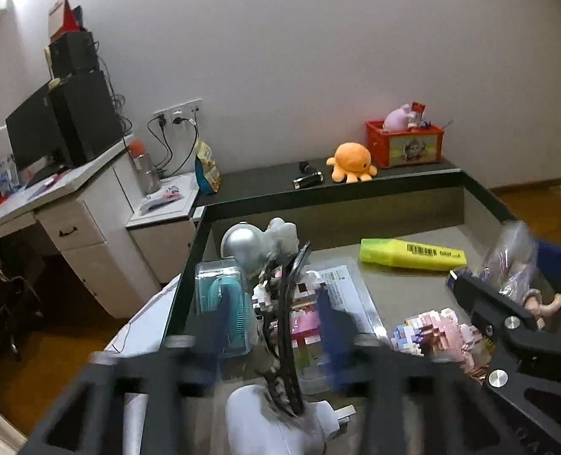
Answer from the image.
Which has the larger distance to the camera, the white plug adapter at (273, 439) or the yellow highlighter at (412, 254)?
the yellow highlighter
Is the desk at (58, 195) more remote from the camera than point (442, 318)? (yes/no)
yes
Is it the silver ball at (239, 242) or point (149, 203) that's farther from the camera?
point (149, 203)
camera to the dark-rimmed storage box at (193, 259) distance pls
0.186 metres
Work out how much farther point (216, 166) lies from the camera than point (342, 42) does.
0.312 metres
What depth would a depth sensor at the camera report for point (259, 166)?
1.215 metres
please estimate depth for point (293, 434)
0.087 metres
From this vantage point, how far off is point (276, 291)?
0.135 metres
